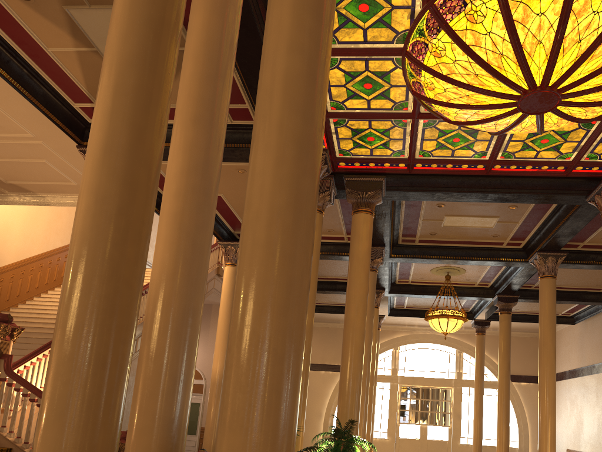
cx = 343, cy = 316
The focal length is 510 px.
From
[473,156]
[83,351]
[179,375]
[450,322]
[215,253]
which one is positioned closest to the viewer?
[83,351]

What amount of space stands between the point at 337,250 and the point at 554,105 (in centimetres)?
735

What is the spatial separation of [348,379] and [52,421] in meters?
5.71

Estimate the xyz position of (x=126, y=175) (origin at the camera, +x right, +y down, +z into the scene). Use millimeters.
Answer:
(-1026, -671, 2416)

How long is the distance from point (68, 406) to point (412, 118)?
19.7 feet

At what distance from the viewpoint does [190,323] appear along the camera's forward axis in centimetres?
318

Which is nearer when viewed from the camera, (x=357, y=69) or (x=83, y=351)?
(x=83, y=351)

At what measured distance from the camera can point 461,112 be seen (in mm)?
6103

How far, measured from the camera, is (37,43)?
5967mm

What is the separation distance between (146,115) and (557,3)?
390cm

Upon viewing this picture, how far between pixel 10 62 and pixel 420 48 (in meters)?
4.95

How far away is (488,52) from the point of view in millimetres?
5035

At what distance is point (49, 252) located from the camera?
14.2 meters

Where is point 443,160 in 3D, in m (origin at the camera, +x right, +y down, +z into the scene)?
(1.58, -2.47, 8.05)

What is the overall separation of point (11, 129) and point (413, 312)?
14.2 meters

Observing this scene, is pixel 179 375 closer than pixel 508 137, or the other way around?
pixel 179 375

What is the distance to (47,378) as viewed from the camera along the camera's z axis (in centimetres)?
226

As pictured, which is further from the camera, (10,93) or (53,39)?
(10,93)

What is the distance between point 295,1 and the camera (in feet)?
8.12

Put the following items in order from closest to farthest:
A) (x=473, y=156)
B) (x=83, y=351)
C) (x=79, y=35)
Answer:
(x=83, y=351)
(x=79, y=35)
(x=473, y=156)

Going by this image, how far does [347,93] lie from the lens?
654cm

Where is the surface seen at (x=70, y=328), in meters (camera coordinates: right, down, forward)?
(-1.20, 0.05, 2.26)

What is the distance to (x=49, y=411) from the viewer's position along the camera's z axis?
2.21 meters
